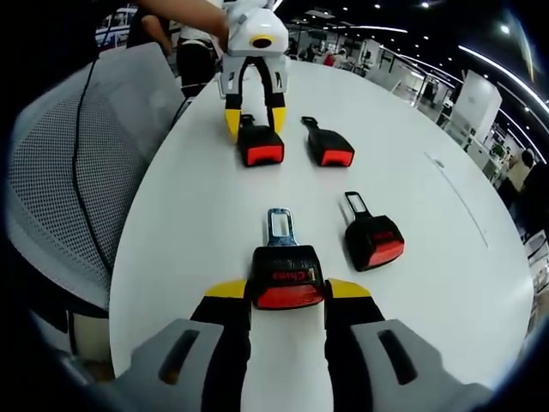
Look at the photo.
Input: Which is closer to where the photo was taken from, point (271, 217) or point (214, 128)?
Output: Of point (271, 217) and point (214, 128), the camera is closer to point (271, 217).
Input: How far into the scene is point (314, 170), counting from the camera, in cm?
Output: From the viewpoint of this photo, point (314, 170) is 24 cm away.
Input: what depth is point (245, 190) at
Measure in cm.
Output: The distance between the lens and point (245, 190) is 20 cm.
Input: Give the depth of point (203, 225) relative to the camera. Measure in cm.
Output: The distance between the lens and point (203, 225) is 17 cm.
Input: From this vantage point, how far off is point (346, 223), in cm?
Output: Point (346, 223) lies at roughly 19 cm from the camera.
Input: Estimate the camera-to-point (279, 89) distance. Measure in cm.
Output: The depth of point (279, 89) is 21 cm.
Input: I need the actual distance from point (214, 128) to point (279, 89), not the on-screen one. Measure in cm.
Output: Between point (214, 128) and point (279, 89), the distance is 14 cm.
